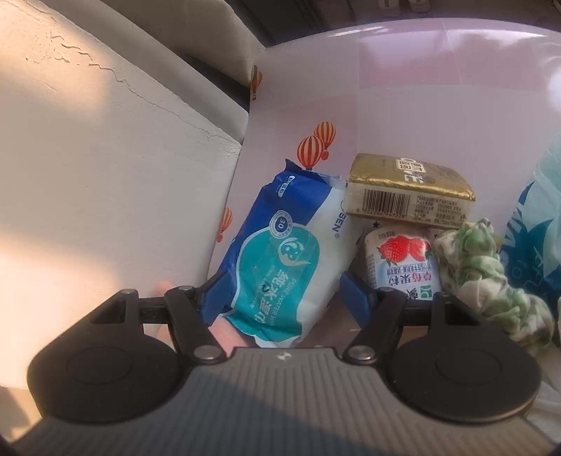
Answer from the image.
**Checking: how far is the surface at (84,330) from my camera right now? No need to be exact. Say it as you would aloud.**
two inches

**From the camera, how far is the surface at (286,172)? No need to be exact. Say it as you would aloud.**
eight inches

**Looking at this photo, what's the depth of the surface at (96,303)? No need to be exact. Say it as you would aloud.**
six inches

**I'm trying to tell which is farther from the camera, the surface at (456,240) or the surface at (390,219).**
the surface at (390,219)

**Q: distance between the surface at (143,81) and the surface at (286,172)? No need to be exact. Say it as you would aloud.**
six inches

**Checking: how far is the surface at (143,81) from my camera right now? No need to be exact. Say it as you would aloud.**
seven inches

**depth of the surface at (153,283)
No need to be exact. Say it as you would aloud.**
eight inches

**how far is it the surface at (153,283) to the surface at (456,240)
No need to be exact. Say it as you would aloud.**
nine inches

